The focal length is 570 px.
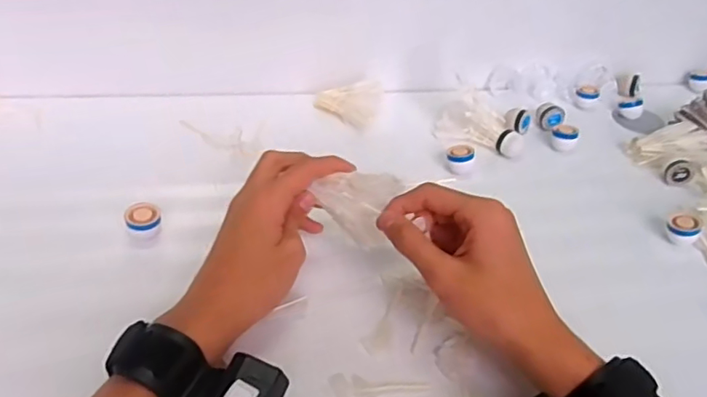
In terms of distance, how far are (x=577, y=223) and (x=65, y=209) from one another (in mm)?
484

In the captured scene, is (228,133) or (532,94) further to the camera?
(532,94)

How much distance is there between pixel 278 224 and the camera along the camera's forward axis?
1.245 feet

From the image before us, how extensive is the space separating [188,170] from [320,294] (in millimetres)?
195

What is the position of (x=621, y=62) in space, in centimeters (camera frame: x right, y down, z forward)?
(36.3, -18.5, 77.0)

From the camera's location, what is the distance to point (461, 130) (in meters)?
0.599

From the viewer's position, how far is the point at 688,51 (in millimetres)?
724

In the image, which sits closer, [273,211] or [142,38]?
[273,211]

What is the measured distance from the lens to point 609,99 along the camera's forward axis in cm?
67.9

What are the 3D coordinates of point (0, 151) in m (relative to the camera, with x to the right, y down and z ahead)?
(-0.331, -0.044, 0.533)

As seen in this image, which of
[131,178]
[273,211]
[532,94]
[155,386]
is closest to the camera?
[155,386]

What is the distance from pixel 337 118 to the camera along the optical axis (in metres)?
0.607

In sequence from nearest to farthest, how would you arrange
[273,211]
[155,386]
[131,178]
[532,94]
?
1. [155,386]
2. [273,211]
3. [131,178]
4. [532,94]

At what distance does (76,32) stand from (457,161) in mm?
501

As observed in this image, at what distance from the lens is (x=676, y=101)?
29.37 inches

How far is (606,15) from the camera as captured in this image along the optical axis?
2.467 ft

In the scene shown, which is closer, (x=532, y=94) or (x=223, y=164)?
(x=223, y=164)

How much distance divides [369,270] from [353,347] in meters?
0.071

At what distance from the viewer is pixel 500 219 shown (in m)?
0.353

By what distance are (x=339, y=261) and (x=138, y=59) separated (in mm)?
471

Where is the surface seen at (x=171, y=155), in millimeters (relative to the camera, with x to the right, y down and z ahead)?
(-176, -41, 549)

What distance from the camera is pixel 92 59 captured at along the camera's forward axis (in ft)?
2.405

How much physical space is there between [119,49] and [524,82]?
515 millimetres
